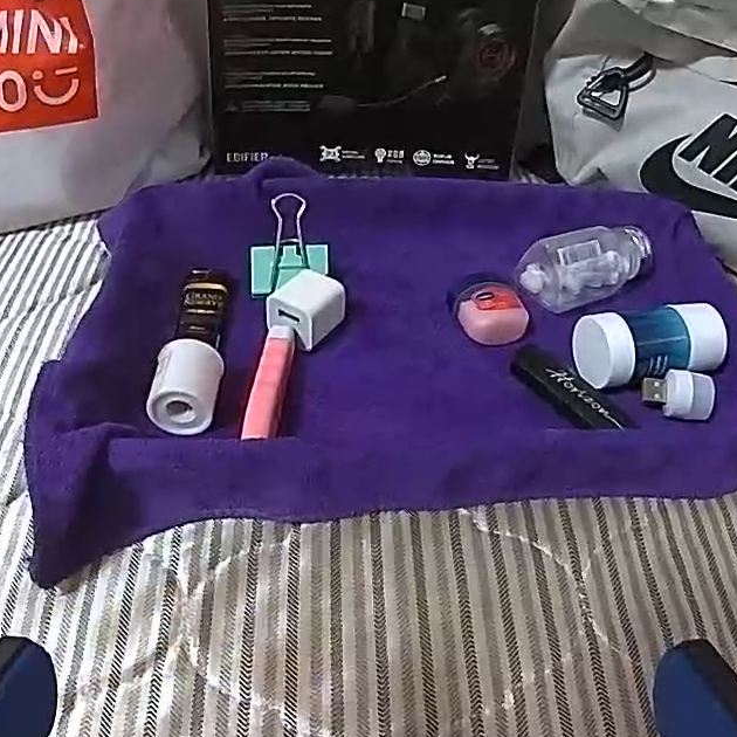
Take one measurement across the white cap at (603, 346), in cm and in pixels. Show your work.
Physical span ≈ 3.4 cm
Opposite edges: (596, 314), (612, 387)
Apparent span = √((612 - 596)² + (387 - 314)²) = 75 px
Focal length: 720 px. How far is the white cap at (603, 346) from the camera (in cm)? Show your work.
Distance from the camera = focal length · physical span / apparent span = 720 · 3.4 / 75 = 32.6 cm
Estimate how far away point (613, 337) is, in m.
0.310
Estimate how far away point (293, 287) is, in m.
0.335
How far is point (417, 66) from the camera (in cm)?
41.3
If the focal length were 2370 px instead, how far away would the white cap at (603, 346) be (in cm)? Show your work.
Distance from the camera = focal length · physical span / apparent span = 2370 · 3.4 / 75 = 107.4 cm
